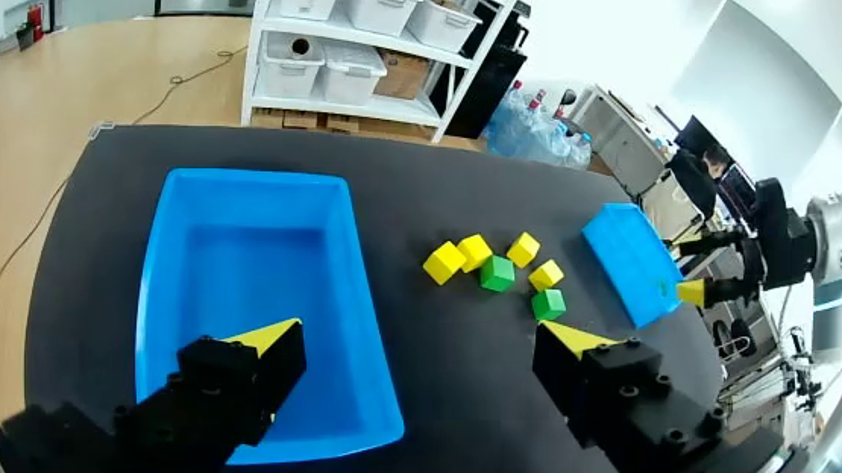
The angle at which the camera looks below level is 46 degrees.
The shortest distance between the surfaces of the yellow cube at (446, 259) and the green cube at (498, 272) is 1.4 inches.
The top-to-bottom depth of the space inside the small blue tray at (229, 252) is 2.7 inches.
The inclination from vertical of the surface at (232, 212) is 4 degrees.
